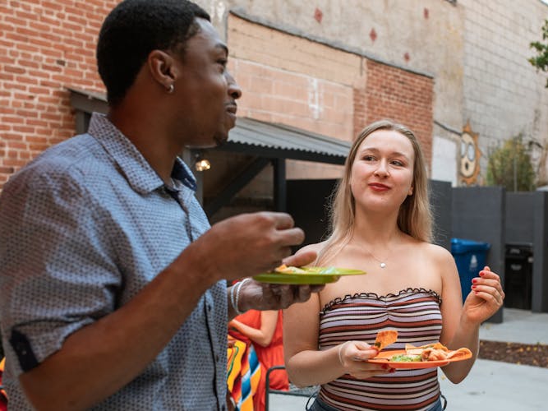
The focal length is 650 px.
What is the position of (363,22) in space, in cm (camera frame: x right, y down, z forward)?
(166, -338, 1207)

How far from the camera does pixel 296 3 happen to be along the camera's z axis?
10.6 m

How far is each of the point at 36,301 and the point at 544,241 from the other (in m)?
12.3

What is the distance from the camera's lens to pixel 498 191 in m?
11.0

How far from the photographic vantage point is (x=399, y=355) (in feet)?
7.04

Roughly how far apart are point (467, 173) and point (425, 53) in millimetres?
3105

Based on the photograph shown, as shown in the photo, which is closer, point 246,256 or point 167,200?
point 246,256

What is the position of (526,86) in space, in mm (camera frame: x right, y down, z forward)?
(6856, -3227, 17737)

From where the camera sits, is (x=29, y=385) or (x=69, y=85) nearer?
(x=29, y=385)

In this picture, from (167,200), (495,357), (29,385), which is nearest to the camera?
(29,385)

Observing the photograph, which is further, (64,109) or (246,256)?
(64,109)

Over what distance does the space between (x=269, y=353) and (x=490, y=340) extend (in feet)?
18.4

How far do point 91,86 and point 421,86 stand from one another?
795 centimetres

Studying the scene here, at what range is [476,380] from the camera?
7238mm

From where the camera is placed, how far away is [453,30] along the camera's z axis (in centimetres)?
1471

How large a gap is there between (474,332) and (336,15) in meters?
9.76

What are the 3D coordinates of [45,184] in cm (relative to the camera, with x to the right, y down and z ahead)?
(-40, -4, 115)

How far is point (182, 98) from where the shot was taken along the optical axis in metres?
1.33

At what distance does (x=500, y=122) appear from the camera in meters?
16.5

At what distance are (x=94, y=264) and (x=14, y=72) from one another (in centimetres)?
651

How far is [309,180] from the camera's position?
10.2 meters

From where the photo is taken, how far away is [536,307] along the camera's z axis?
483 inches

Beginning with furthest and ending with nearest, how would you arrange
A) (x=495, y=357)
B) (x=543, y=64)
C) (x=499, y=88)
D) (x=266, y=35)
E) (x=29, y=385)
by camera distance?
(x=499, y=88) → (x=543, y=64) → (x=266, y=35) → (x=495, y=357) → (x=29, y=385)
